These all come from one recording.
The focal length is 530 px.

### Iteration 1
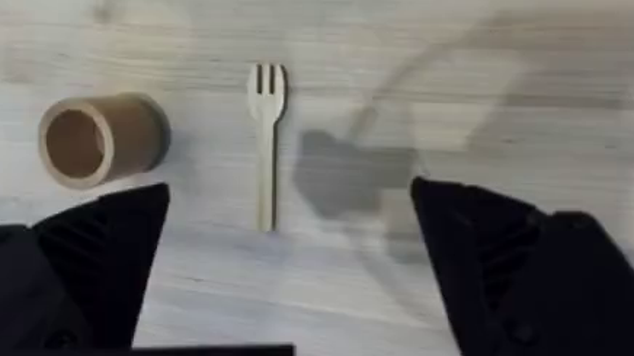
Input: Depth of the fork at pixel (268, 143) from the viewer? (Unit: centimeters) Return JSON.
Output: {"estimate_cm": 35.5}

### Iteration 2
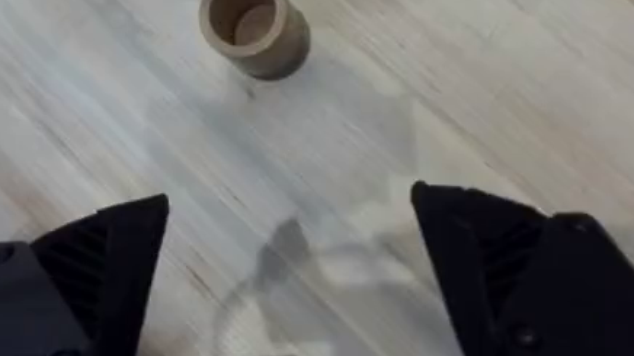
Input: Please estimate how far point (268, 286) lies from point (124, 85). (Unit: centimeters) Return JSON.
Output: {"estimate_cm": 18.7}
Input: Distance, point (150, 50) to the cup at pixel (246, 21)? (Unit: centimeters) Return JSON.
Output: {"estimate_cm": 8.0}
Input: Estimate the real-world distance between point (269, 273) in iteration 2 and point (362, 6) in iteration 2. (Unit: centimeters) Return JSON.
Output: {"estimate_cm": 20.1}
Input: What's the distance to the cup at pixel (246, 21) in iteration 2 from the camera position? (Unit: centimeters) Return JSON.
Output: {"estimate_cm": 37.5}
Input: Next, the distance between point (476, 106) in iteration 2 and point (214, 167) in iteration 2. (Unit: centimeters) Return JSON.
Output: {"estimate_cm": 18.7}
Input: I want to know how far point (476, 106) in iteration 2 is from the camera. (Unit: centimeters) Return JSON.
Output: {"estimate_cm": 36.1}
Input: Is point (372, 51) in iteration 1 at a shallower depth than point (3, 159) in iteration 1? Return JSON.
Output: {"estimate": true}
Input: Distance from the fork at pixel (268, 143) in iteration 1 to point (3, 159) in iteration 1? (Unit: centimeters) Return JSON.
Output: {"estimate_cm": 22.7}
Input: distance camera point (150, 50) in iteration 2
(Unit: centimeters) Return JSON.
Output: {"estimate_cm": 39.5}
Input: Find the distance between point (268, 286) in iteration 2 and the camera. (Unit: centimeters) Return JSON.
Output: {"estimate_cm": 37.7}
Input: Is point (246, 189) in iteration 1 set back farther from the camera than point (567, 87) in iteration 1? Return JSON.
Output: {"estimate": true}
